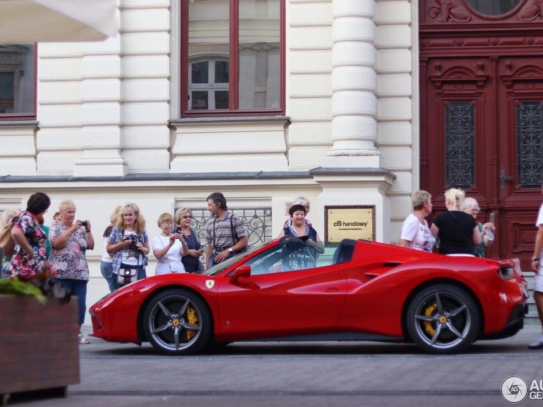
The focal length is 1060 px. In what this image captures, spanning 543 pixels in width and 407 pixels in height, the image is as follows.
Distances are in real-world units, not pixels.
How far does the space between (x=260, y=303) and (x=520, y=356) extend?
7.90 feet

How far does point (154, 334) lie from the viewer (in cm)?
1022

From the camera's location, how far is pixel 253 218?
1556cm

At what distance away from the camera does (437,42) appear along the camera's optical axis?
16.0 m

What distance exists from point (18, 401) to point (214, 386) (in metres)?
1.39

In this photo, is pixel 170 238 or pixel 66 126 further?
pixel 66 126

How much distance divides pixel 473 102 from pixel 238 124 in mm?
3553

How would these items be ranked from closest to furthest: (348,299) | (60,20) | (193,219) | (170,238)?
(60,20) → (348,299) → (170,238) → (193,219)

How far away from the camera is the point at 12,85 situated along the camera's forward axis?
16.8 metres

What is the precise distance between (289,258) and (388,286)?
1.04 meters

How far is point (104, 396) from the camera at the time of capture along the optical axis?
6.99 metres

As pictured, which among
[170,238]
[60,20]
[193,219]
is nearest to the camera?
[60,20]

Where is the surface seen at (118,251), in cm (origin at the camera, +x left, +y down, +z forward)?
(177, 56, 1224)

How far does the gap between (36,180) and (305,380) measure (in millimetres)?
9156

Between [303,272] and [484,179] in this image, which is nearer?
[303,272]

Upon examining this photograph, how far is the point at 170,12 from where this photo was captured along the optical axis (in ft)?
53.0

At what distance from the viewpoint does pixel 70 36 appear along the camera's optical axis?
708 centimetres

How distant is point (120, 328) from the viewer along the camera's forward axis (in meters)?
10.3

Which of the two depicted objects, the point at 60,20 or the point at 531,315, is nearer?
the point at 60,20

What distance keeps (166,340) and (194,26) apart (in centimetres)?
750

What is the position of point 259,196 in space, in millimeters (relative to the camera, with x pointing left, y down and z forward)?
(181, -105, 15538)

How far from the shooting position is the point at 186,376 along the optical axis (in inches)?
320

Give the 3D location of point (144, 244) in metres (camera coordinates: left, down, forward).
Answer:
(1.47, 0.48, 12.34)
